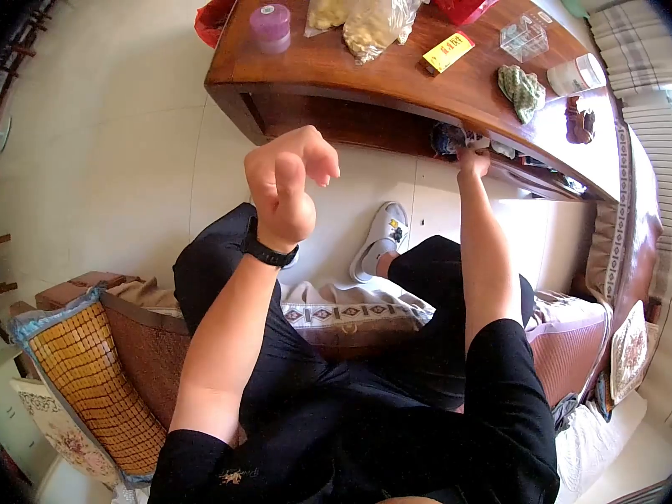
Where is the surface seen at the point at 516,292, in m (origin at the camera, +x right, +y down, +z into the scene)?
(0.261, 0.058, 0.306)

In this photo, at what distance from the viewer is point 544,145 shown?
0.425 metres

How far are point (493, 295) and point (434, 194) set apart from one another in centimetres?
64.1

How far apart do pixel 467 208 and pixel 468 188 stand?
0.158 ft

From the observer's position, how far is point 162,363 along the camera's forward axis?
446 millimetres

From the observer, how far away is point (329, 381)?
45.1cm

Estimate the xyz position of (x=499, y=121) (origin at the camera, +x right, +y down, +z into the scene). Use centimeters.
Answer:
(33.4, -27.0, 40.4)

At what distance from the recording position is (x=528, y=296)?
0.415 m

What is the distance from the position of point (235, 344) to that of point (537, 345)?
88.6 cm

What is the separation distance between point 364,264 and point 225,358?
2.028 ft

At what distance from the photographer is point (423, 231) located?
0.899m

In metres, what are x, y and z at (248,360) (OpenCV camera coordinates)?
(-0.114, 0.140, 0.301)

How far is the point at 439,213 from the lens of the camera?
34.53 inches

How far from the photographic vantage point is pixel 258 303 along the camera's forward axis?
27.4 centimetres

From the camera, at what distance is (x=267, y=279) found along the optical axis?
26.2cm

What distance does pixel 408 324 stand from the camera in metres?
0.614
